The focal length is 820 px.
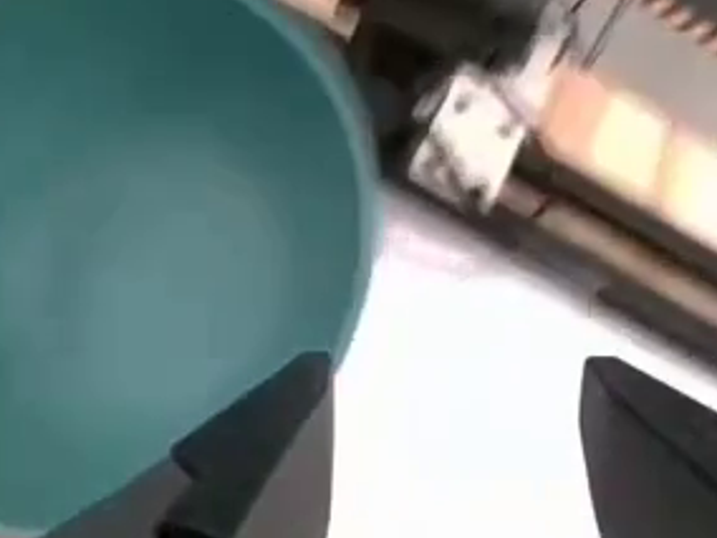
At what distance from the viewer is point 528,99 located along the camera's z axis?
0.471 meters

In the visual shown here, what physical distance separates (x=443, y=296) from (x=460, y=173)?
0.066 m

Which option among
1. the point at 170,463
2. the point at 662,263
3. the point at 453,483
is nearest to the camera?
the point at 170,463

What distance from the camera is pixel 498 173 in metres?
0.433

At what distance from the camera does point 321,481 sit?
0.313ft

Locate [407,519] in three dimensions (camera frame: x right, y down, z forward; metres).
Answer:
(0.022, 0.110, 0.360)

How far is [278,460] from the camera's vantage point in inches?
2.93

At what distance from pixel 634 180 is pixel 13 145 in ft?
1.126

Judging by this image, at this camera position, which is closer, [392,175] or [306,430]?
[306,430]

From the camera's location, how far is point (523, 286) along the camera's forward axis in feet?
1.417

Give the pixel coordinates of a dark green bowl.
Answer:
[79,236]

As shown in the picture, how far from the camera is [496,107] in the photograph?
1.468ft

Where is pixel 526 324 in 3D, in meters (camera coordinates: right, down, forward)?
(0.087, 0.029, 0.422)

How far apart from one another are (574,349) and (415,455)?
10.8 centimetres

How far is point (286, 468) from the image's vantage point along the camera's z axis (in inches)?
3.03

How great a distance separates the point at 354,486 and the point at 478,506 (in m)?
0.059

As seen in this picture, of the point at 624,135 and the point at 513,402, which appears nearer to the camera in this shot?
the point at 513,402

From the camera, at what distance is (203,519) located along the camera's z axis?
0.063m
